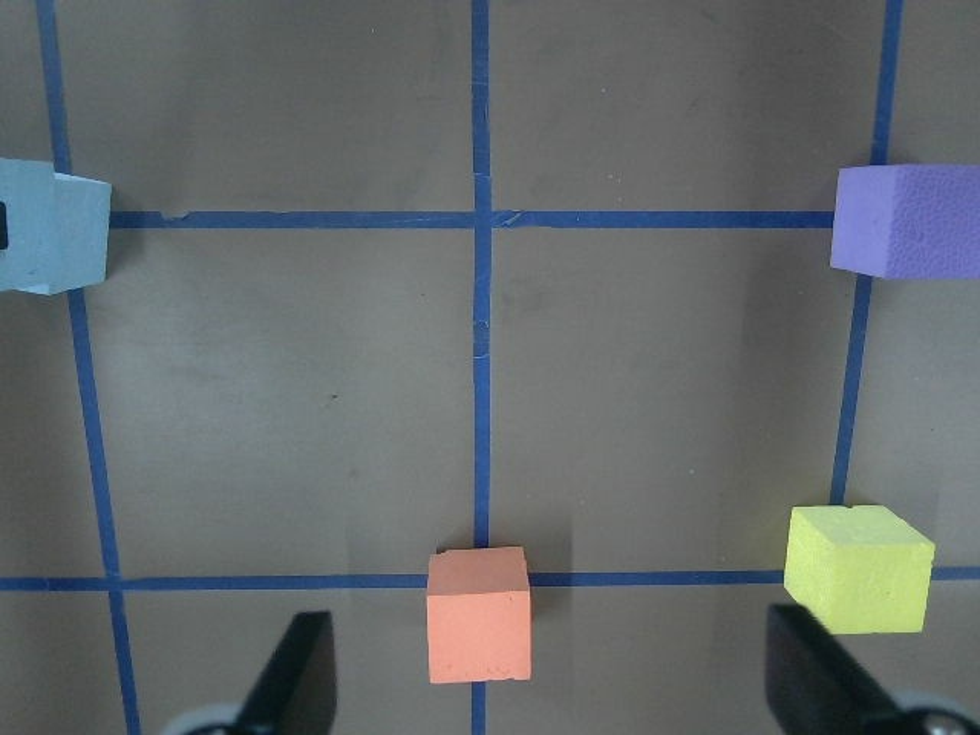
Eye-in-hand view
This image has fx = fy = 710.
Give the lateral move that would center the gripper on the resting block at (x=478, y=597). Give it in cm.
Left: 2.3 cm.
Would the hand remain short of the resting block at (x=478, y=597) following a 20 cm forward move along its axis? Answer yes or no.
Yes.
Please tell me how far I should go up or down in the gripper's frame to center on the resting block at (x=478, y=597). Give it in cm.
Down: 10.2 cm.
